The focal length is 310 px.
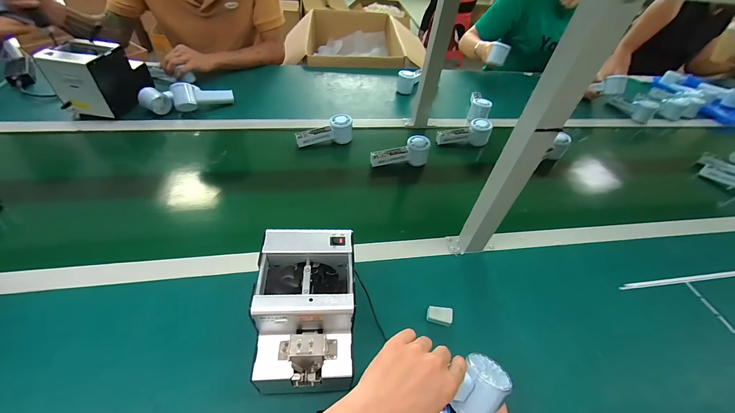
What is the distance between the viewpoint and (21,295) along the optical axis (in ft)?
1.598

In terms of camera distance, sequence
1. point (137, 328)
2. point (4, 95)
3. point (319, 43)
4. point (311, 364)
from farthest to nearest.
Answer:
point (319, 43)
point (4, 95)
point (137, 328)
point (311, 364)

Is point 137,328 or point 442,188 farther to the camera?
point 442,188

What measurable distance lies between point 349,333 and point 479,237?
0.308m

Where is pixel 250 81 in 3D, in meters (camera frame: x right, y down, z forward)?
(-0.386, -0.413, 1.023)

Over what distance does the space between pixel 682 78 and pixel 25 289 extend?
2.223m

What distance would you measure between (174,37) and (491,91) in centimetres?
112.2

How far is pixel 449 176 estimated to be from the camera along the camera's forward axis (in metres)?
1.031

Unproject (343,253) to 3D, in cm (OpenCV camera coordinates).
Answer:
(-3.4, 6.5, 42.8)

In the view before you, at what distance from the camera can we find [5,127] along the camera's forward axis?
74.5 cm

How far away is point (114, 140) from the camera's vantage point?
0.854 meters

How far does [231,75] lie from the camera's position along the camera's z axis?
1019mm

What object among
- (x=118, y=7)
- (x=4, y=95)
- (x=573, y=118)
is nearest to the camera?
(x=4, y=95)

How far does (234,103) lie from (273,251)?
67.9cm

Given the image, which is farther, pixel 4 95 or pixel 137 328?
pixel 4 95

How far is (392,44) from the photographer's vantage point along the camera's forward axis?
1.395m

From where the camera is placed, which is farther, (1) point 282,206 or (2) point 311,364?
(1) point 282,206

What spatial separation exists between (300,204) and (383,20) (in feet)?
3.190

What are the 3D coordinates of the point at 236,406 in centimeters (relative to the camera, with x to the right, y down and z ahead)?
(-17.3, 26.7, 41.0)

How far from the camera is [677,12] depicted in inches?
56.25

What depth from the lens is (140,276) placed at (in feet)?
1.760

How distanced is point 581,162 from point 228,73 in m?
1.704

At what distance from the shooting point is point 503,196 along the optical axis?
499 mm
